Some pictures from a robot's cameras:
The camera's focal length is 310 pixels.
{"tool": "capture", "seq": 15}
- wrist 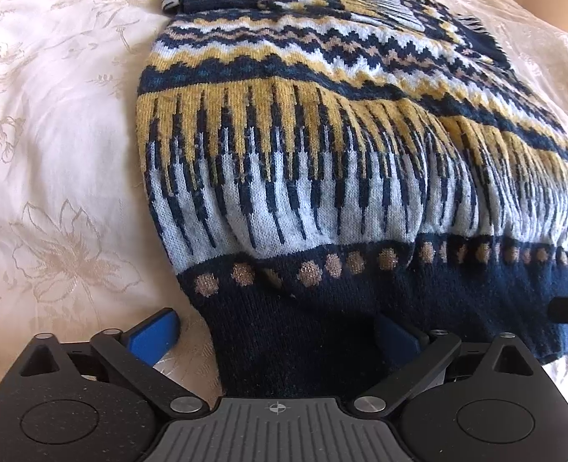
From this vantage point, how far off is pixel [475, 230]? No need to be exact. 15 cm.
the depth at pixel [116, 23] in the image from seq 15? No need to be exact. 18 cm.
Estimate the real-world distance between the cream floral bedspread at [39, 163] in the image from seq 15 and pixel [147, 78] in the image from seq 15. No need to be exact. 7 cm.
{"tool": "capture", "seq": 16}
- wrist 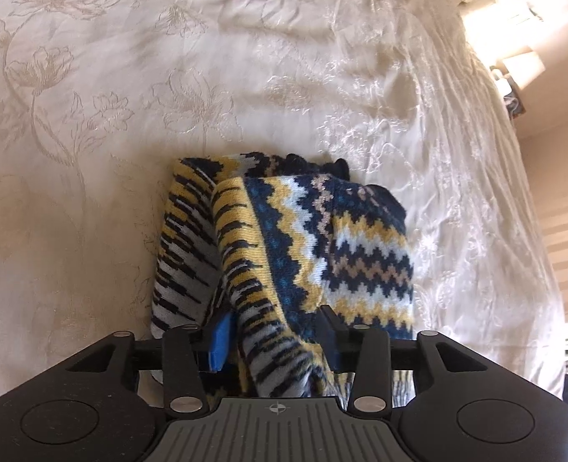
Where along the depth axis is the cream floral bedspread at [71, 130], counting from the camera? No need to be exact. 15 cm.
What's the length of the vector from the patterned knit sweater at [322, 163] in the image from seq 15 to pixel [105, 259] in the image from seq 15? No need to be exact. 10 cm.
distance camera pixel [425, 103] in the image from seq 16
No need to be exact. 49 cm.
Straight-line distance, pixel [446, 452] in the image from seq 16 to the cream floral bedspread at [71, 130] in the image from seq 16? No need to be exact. 22 cm.
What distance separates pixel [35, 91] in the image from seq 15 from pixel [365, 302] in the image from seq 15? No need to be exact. 22 cm.
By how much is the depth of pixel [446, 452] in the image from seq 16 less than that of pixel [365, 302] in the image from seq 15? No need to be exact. 9 cm.
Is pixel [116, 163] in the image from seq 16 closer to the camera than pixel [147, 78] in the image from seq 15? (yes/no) No.
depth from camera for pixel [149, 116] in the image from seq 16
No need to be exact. 19 cm.
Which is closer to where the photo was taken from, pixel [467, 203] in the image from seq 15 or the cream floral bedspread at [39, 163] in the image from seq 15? The cream floral bedspread at [39, 163] in the image from seq 15.
